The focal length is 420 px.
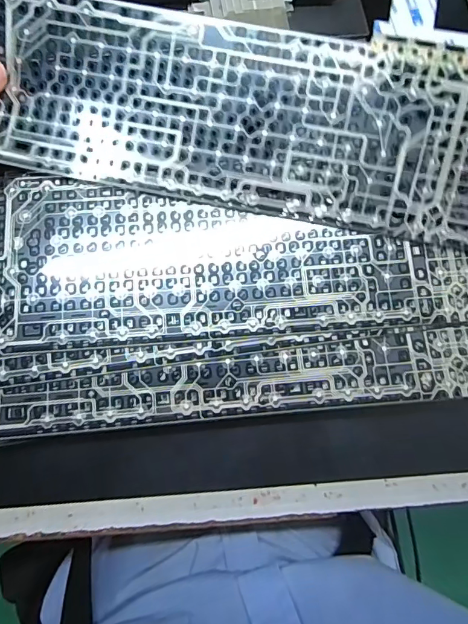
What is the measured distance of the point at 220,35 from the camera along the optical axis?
241 mm

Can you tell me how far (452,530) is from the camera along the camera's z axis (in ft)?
4.345

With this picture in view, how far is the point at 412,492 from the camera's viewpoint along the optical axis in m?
0.330

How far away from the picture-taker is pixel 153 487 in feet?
0.973

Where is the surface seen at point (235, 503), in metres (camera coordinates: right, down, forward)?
(-0.002, 0.122, 0.312)

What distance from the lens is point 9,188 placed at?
267 millimetres

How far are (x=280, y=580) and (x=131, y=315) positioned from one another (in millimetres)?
193

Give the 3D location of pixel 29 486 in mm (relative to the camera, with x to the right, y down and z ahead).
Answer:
(-137, 110, 295)

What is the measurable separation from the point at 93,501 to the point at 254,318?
0.161 metres

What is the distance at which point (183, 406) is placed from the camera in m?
0.279

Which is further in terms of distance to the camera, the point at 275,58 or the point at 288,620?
the point at 288,620

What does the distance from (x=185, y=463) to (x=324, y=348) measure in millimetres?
118

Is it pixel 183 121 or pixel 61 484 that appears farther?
pixel 61 484

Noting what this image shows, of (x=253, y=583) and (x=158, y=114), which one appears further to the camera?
(x=253, y=583)

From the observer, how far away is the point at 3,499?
0.964ft

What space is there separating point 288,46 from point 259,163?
0.077 meters

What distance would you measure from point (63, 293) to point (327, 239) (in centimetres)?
18.2

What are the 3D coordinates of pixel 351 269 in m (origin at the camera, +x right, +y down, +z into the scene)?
(0.079, -0.033, 0.292)

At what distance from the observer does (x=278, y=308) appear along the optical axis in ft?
0.941

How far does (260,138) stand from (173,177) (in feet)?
0.213

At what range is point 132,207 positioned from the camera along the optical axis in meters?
0.276
